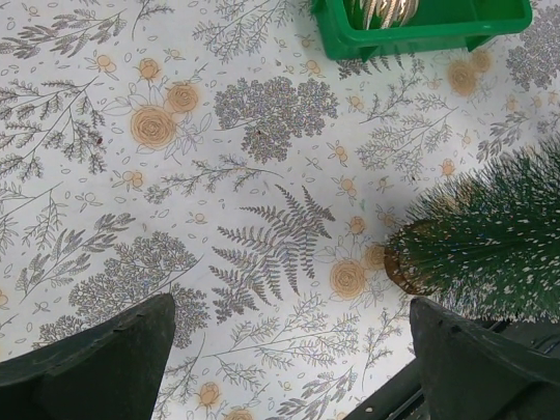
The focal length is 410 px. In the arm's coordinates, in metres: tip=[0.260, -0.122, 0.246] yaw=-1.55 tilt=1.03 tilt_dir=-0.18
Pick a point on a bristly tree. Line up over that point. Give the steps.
Bristly tree: pixel (518, 239)
Where the gripper would land: (213, 305)
Error right in the picture ≈ 0.154 m
Error up in the picture ≈ 0.041 m
Picture right, in the arm's axes = (cos(yaw), sin(yaw)) = (cos(-1.55), sin(-1.55)) = (0.021, -1.000)
Picture up, in the arm's axes = (-sin(yaw), cos(yaw)) = (1.000, 0.021)
Move = error right × picture right + error up × picture up = 0.154 × (0.021, -1.000) + 0.041 × (1.000, 0.021) = (0.044, -0.153) m
Goal = tip + move = (0.260, -0.122) + (0.044, -0.153) = (0.304, -0.275) m
Length of the move = √(0.044² + (-0.153)²) = 0.159 m
Lined up already (within 0.02 m)? 0.159 ≥ 0.02, so no
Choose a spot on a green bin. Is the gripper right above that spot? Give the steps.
Green bin: pixel (444, 25)
Where the gripper would land: (213, 305)
Error right in the picture ≈ 0.214 m
Error up in the picture ≈ 0.285 m
Picture right, in the arm's axes = (cos(yaw), sin(yaw)) = (cos(-1.55), sin(-1.55)) = (0.021, -1.000)
Picture up, in the arm's axes = (-sin(yaw), cos(yaw)) = (1.000, 0.021)
Move = error right × picture right + error up × picture up = 0.214 × (0.021, -1.000) + 0.285 × (1.000, 0.021) = (0.289, -0.208) m
Goal = tip + move = (0.260, -0.122) + (0.289, -0.208) = (0.549, -0.330) m
Length of the move = √(0.289² + (-0.208)²) = 0.356 m
Lined up (within 0.02 m)? 0.356 ≥ 0.02, so no
